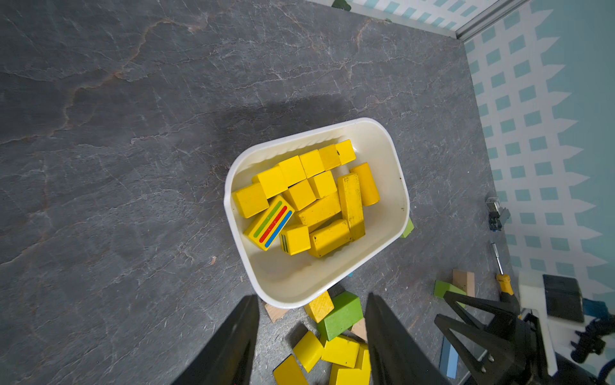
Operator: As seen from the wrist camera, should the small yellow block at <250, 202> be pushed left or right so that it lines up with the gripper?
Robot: right
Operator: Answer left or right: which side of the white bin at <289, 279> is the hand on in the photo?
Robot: right
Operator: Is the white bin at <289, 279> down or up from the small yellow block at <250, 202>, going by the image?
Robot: down
